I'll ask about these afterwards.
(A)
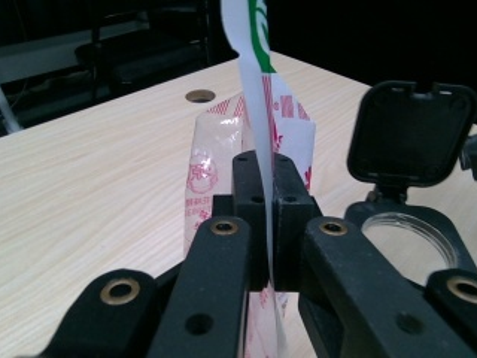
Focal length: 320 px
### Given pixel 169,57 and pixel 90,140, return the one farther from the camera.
Pixel 169,57.

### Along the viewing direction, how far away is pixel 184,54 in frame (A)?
~1.3 m.

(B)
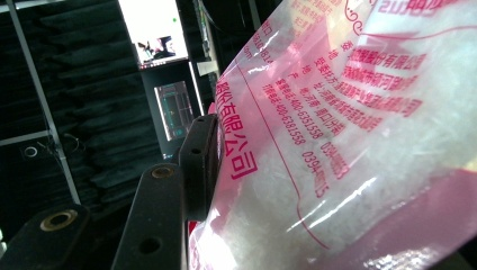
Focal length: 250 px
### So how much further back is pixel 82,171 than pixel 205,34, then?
~0.7 m.

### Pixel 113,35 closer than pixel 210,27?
No.

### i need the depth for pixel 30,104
~1.8 m.

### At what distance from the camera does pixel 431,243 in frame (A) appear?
~0.2 m.

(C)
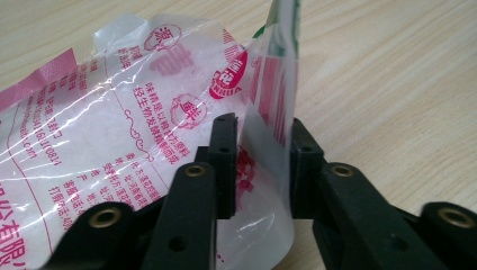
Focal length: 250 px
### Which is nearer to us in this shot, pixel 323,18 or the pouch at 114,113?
The pouch at 114,113.

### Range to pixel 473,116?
~0.1 m.

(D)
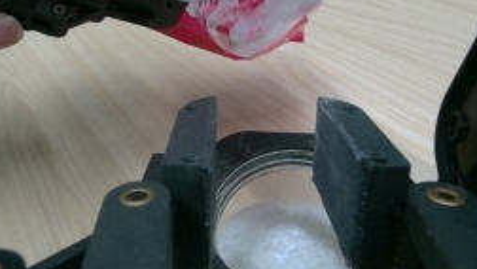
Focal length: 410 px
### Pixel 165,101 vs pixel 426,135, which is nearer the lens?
Pixel 426,135.

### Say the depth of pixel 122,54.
~0.4 m.

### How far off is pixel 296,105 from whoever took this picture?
~0.3 m.

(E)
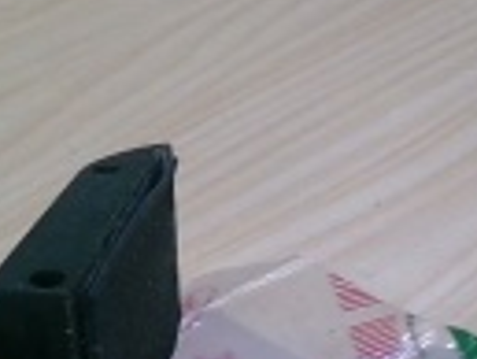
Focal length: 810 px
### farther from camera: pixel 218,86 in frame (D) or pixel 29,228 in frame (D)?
Pixel 218,86 in frame (D).

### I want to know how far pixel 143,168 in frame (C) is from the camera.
~0.1 m.

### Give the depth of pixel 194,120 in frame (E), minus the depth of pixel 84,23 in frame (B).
-1.5 m.

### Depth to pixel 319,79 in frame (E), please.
~0.3 m.

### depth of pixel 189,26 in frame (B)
~1.6 m.

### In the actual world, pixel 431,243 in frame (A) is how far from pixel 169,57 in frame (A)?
~1.2 m.

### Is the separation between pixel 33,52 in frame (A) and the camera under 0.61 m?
No.

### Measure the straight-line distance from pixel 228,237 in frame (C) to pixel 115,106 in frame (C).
~0.1 m.

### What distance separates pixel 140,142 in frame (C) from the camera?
~0.1 m.

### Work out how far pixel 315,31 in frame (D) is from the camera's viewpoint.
~0.4 m.

